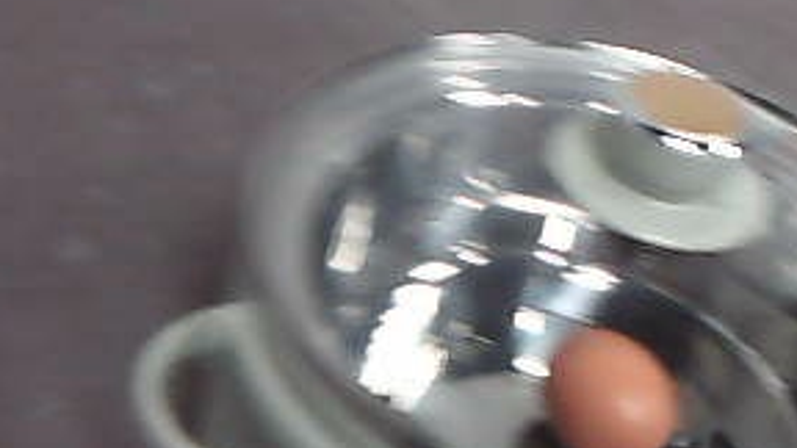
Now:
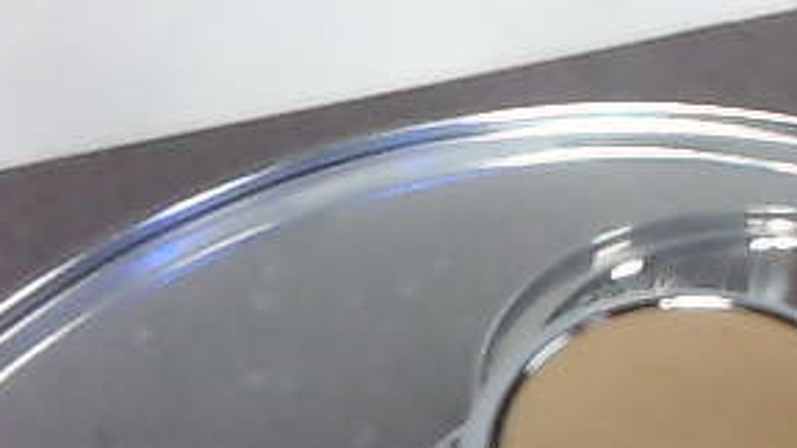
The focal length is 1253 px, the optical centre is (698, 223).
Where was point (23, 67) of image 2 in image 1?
out of view
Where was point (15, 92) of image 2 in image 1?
out of view
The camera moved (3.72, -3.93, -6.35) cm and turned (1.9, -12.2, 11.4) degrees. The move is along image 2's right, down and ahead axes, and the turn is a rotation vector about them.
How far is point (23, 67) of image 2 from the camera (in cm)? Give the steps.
In image 1: out of view, so can't triangulate
Depth by eye ≈ 79.0 cm
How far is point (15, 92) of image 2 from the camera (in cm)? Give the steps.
In image 1: out of view, so can't triangulate
Depth by eye ≈ 79.7 cm
